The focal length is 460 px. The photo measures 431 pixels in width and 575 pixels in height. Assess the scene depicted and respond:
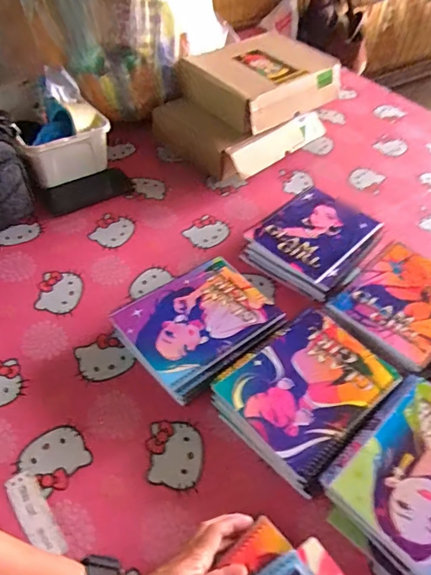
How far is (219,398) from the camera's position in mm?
564

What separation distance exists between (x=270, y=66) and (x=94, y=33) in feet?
1.139

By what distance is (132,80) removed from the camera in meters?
0.941

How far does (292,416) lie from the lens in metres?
0.547

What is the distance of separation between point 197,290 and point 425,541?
409mm

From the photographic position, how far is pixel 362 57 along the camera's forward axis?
1640 millimetres

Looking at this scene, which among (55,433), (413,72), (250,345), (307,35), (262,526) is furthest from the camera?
(413,72)

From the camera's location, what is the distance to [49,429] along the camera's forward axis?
56.4cm

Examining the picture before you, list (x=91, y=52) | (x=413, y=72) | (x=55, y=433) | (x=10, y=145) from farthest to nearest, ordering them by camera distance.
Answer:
(x=413, y=72) > (x=91, y=52) > (x=10, y=145) > (x=55, y=433)

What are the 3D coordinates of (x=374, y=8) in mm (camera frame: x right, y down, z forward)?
(584, -1023, 1722)

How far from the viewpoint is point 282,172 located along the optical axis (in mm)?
939

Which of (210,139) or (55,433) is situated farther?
(210,139)

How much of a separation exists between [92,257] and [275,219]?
1.019 feet

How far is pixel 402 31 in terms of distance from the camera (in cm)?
193.6

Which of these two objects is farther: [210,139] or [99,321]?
[210,139]

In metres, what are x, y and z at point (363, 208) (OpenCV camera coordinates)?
(0.289, -0.154, 0.901)

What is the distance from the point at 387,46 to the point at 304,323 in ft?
5.857

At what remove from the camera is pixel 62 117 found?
89.2cm

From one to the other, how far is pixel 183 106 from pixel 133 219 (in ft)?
0.980

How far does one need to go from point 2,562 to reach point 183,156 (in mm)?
804

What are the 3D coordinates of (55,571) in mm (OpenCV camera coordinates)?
(-134, 238, 372)

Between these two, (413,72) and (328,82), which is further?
(413,72)

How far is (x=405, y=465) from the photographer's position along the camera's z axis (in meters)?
0.511
